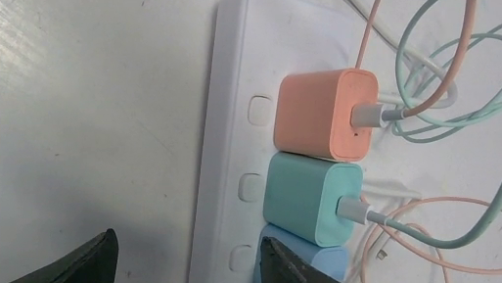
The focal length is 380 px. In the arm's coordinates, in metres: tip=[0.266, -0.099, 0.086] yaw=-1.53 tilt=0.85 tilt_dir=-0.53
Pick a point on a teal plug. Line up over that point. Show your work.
Teal plug: at (305, 187)
Spot straight below the gripper: (119, 204)
Gap right in the picture ≈ 0.073 m
Gap up in the picture ≈ 0.014 m
Picture right, in the arm's axes = (cos(yaw), sin(yaw)) = (cos(-1.53), sin(-1.53)) = (0.041, -0.999)
Picture up, in the arm's axes = (-sin(yaw), cos(yaw)) = (0.999, 0.041)
Move = gap right × picture right + gap up × picture up = 0.073 × (0.041, -0.999) + 0.014 × (0.999, 0.041) = (0.017, -0.072) m
Target = tip + move = (0.266, -0.099) + (0.017, -0.072) = (0.283, -0.171) m
Distance to move = √(0.017² + (-0.072)²) = 0.074 m
Lined up before the move (within 0.02 m)? 0.074 ≥ 0.02, so no
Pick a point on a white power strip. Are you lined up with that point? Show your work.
White power strip: at (273, 35)
Spot straight below the gripper: (119, 204)
Gap right in the picture ≈ 0.073 m
Gap up in the picture ≈ 0.091 m
Picture right, in the arm's axes = (cos(yaw), sin(yaw)) = (cos(-1.53), sin(-1.53)) = (0.041, -0.999)
Picture up, in the arm's axes = (-sin(yaw), cos(yaw)) = (0.999, 0.041)
Move = gap right × picture right + gap up × picture up = 0.073 × (0.041, -0.999) + 0.091 × (0.999, 0.041) = (0.094, -0.069) m
Target = tip + move = (0.266, -0.099) + (0.094, -0.069) = (0.360, -0.168) m
Distance to move = √(0.094² + (-0.069)²) = 0.117 m
Lined up (within 0.02 m)? 0.117 ≥ 0.02, so no
